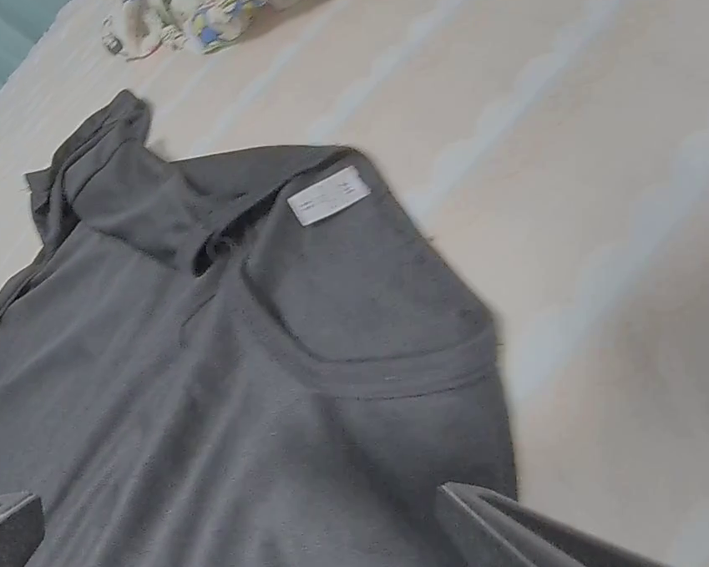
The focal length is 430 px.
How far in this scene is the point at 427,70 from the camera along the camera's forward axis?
0.212 meters

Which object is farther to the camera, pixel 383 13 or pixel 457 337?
pixel 383 13

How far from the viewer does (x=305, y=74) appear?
0.251m

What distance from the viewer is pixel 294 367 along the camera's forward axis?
17.1 centimetres

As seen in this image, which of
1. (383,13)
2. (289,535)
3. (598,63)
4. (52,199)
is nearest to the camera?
(289,535)

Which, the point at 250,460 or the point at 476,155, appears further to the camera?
the point at 476,155

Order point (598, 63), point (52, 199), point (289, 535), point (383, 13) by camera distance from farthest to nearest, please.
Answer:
point (52, 199) > point (383, 13) > point (598, 63) > point (289, 535)

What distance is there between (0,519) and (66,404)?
187 mm

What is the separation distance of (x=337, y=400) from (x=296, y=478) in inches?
1.27

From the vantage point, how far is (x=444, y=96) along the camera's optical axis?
0.201 meters

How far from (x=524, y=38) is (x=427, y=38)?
0.172 ft

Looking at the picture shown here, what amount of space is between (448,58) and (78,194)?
9.89 inches

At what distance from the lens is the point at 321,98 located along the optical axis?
9.30 inches

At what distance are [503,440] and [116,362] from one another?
7.60 inches

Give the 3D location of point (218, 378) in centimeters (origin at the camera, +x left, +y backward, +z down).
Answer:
(5.8, -18.0, 4.2)

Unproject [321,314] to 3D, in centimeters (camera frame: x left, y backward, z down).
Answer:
(1.3, -17.8, 1.3)

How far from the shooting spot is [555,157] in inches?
6.54

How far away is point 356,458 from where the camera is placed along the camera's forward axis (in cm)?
14.4

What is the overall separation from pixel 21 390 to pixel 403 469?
0.271 metres

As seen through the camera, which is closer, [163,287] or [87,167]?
[163,287]

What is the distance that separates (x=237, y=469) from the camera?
0.520ft

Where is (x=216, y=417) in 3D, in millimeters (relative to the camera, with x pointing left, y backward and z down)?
(56, -172, 58)

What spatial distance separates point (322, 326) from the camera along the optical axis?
0.175m
